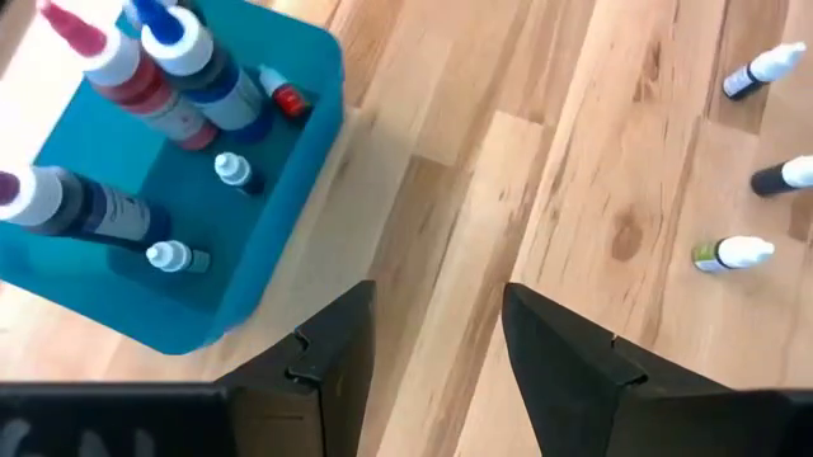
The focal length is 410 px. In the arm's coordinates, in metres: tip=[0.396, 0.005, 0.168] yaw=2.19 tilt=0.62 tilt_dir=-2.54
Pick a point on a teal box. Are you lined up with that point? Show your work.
Teal box: at (168, 298)
Going straight down, the gripper lands at: (424, 328)
Gap right in the picture ≈ -0.165 m
Gap up in the picture ≈ 0.019 m
Picture right, in the arm's axes = (cos(yaw), sin(yaw)) = (cos(2.19), sin(2.19)) = (-0.580, 0.814)
Picture up, in the arm's axes = (-sin(yaw), cos(yaw)) = (-0.814, -0.580)
Move = gap right × picture right + gap up × picture up = -0.165 × (-0.580, 0.814) + 0.019 × (-0.814, -0.580) = (0.080, -0.145) m
New position = tip + move = (0.396, 0.005) + (0.080, -0.145) = (0.476, -0.140) m
Distance to move = √(0.080² + (-0.145)²) = 0.166 m
Lined up (within 0.02 m)? 0.166 ≥ 0.02, so no
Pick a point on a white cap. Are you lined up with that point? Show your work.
White cap: at (168, 253)
Going straight down, the gripper lands at: (424, 328)
Gap right in the picture ≈ -0.145 m
Gap up in the picture ≈ 0.041 m
Picture right, in the arm's axes = (cos(yaw), sin(yaw)) = (cos(2.19), sin(2.19)) = (-0.580, 0.814)
Picture up, in the arm's axes = (-sin(yaw), cos(yaw)) = (-0.814, -0.580)
Move = gap right × picture right + gap up × picture up = -0.145 × (-0.580, 0.814) + 0.041 × (-0.814, -0.580) = (0.051, -0.142) m
New position = tip + move = (0.396, 0.005) + (0.051, -0.142) = (0.447, -0.137) m
Distance to move = √(0.051² + (-0.142)²) = 0.151 m
Lined up (within 0.02 m)? 0.151 ≥ 0.02, so no
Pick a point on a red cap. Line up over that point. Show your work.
Red cap: at (85, 38)
Going straight down, the gripper lands at: (424, 328)
Gap right in the picture ≈ -0.150 m
Gap up in the picture ≈ 0.119 m
Picture right, in the arm's axes = (cos(yaw), sin(yaw)) = (cos(2.19), sin(2.19)) = (-0.580, 0.814)
Picture up, in the arm's axes = (-sin(yaw), cos(yaw)) = (-0.814, -0.580)
Move = gap right × picture right + gap up × picture up = -0.150 × (-0.580, 0.814) + 0.119 × (-0.814, -0.580) = (-0.010, -0.191) m
New position = tip + move = (0.396, 0.005) + (-0.010, -0.191) = (0.386, -0.186) m
Distance to move = √((-0.010)² + (-0.191)²) = 0.191 m
Already lined up (within 0.02 m)? 0.191 ≥ 0.02, so no
